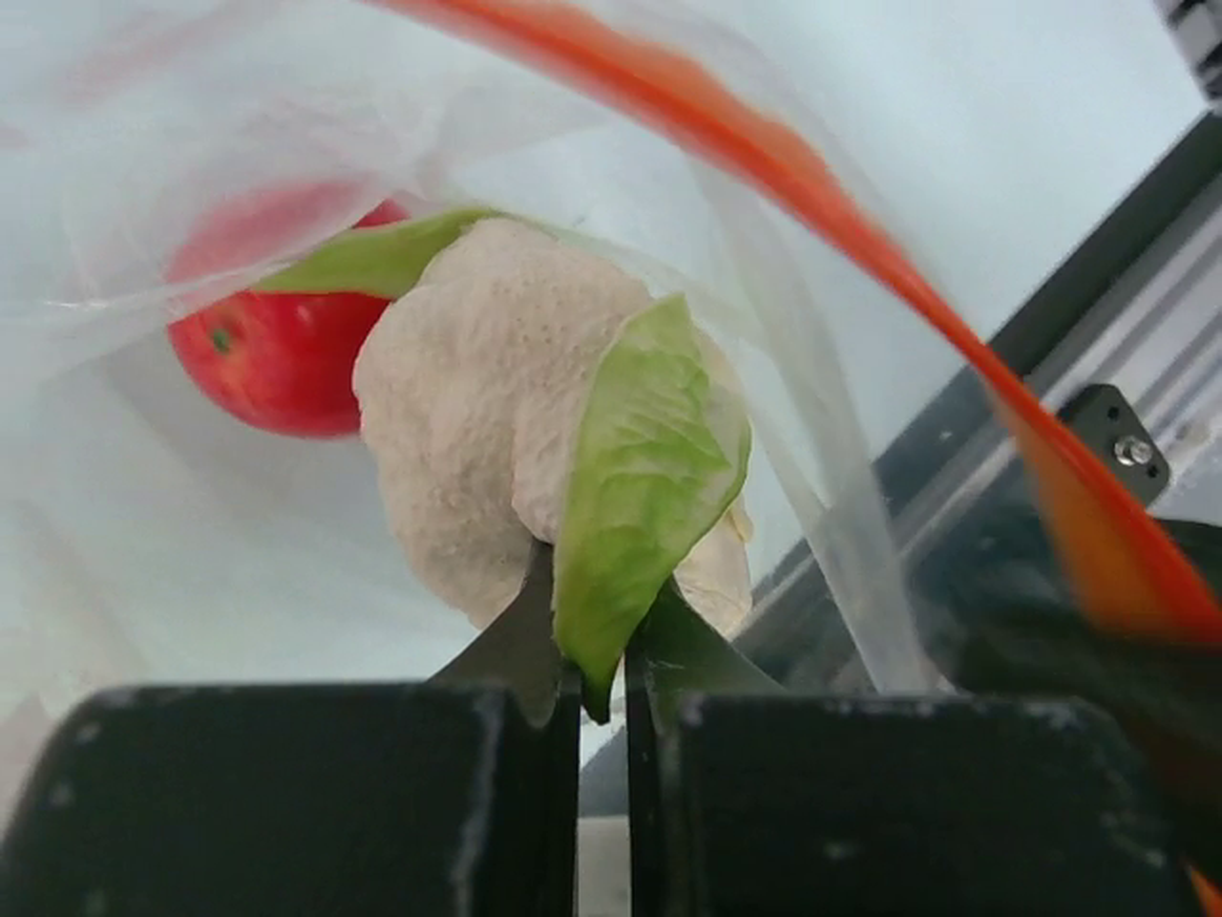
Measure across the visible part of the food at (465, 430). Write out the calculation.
Real size ≈ 6.8 cm
Edges: (412, 566), (544, 234)
Size in the image = √((544 - 412)² + (566 - 234)²) = 357 px
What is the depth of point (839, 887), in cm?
2.9
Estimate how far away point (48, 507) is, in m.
0.253
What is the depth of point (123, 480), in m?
0.258
